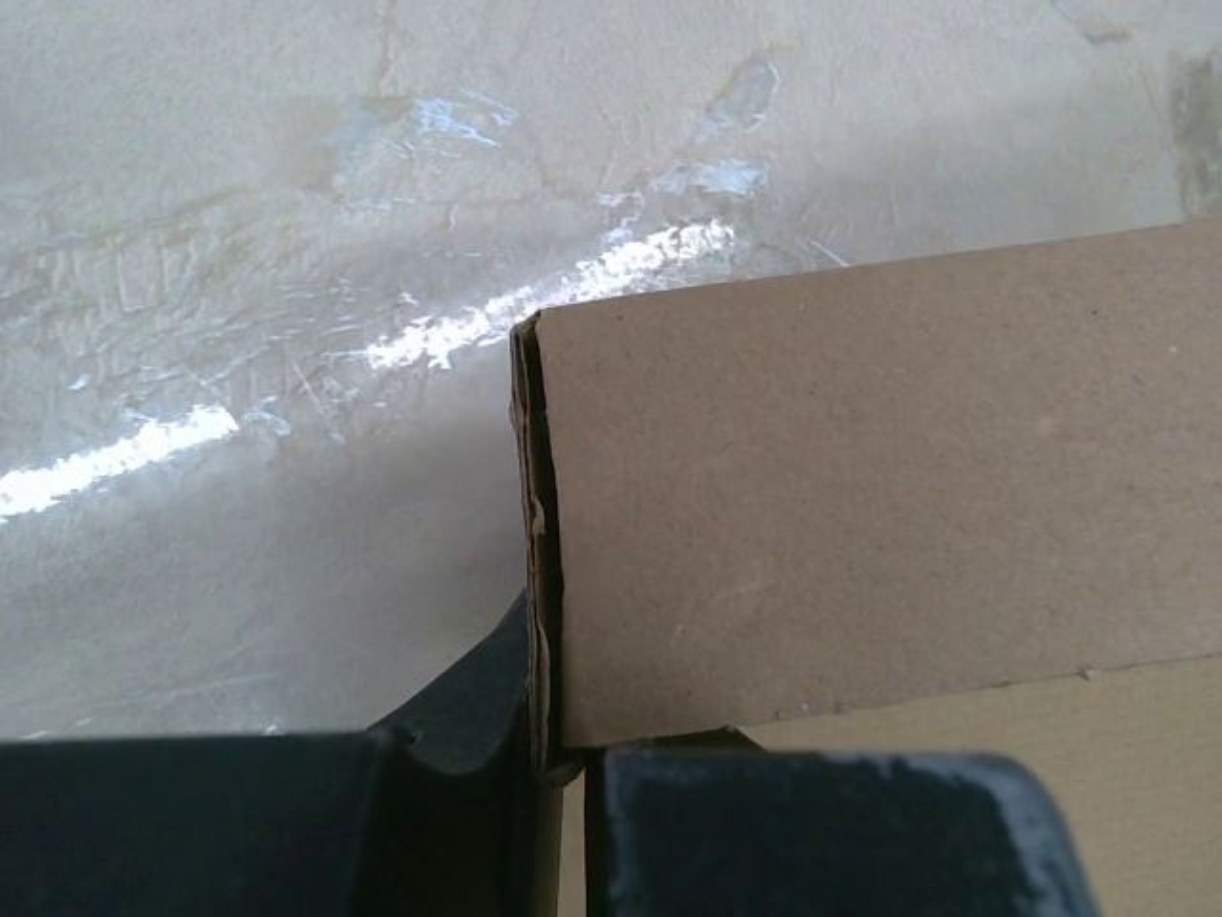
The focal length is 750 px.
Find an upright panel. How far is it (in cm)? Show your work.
Location: (860, 516)
Edges: (851, 269), (906, 701)
Apparent size = √((906 − 851)² + (701 − 269)²) = 435 px
True size ≈ 4.7 cm
Depth = focal length × true size / apparent size = 750 × 4.7 / 435 = 8.1 cm
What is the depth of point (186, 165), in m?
0.16
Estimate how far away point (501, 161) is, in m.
0.18
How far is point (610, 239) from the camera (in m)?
0.19
